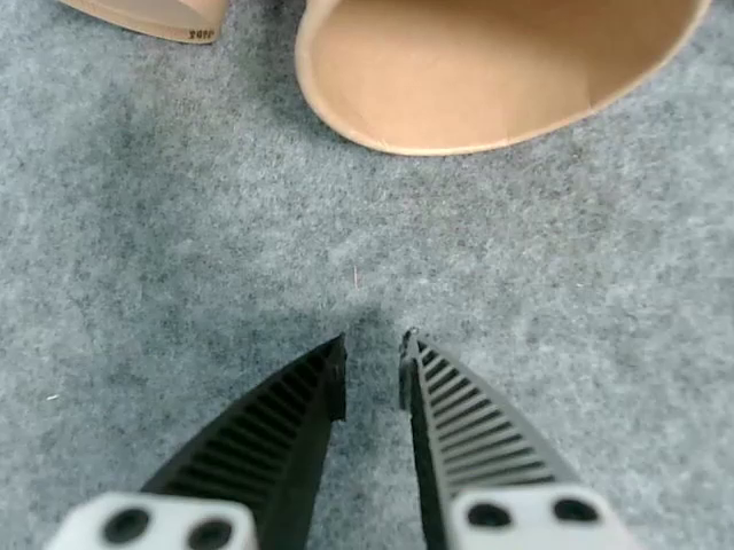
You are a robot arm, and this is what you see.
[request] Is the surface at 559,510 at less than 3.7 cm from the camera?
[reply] No
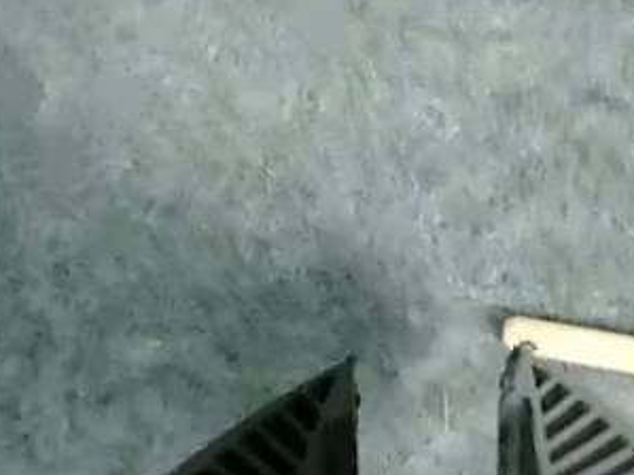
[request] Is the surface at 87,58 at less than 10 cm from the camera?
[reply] No
